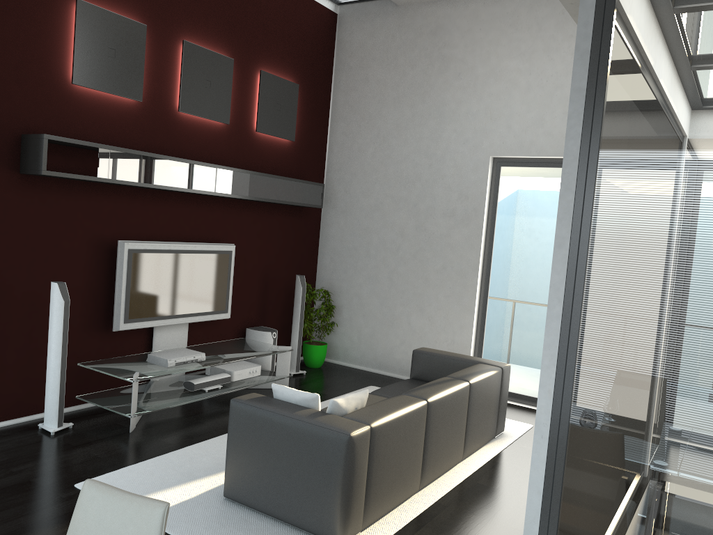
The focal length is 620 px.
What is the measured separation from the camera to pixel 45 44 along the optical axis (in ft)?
15.8

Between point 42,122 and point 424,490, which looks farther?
point 42,122

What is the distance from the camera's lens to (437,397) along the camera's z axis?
435 cm

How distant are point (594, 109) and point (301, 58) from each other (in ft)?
19.7

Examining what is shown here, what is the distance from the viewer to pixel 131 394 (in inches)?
216

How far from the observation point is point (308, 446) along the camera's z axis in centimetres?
351

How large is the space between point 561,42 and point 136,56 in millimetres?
4241

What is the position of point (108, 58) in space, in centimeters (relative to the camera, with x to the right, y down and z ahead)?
(-210, -177, 525)

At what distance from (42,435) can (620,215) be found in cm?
452

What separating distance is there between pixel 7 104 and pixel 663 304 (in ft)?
15.4

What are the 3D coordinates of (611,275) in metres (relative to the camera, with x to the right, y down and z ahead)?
(0.81, 0.03, 1.96)

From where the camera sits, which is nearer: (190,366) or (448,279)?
(190,366)

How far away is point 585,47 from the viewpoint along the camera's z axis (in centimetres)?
199

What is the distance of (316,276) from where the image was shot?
820cm

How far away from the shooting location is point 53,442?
4621 millimetres

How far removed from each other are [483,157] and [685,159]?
5.19 meters

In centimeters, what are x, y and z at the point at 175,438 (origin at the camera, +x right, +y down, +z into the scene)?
(-144, 136, 490)

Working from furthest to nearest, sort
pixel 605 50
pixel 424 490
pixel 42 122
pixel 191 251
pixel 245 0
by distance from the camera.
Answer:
pixel 245 0, pixel 191 251, pixel 42 122, pixel 424 490, pixel 605 50

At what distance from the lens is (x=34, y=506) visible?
3.62 metres

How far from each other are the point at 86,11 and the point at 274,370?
4042mm

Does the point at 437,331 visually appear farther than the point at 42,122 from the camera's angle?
Yes

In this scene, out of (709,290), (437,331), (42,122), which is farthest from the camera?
(437,331)

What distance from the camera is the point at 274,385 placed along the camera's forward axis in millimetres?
3976
